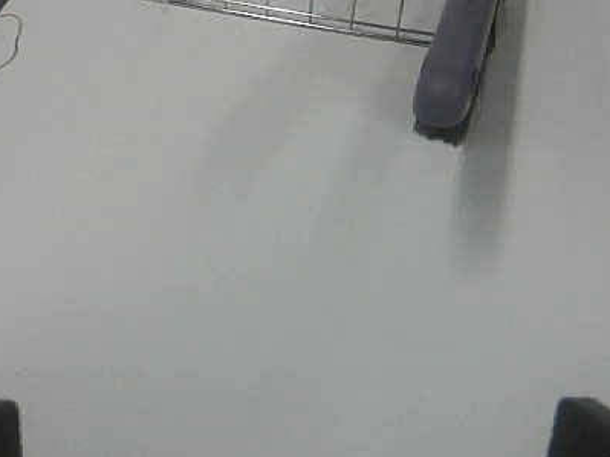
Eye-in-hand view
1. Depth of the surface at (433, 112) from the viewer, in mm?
402
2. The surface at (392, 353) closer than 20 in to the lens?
Yes.
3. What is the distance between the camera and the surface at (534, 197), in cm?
51.4
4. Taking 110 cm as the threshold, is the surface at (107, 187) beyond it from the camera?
No.
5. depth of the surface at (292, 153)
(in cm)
53.5
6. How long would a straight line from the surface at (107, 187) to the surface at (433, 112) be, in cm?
22.6
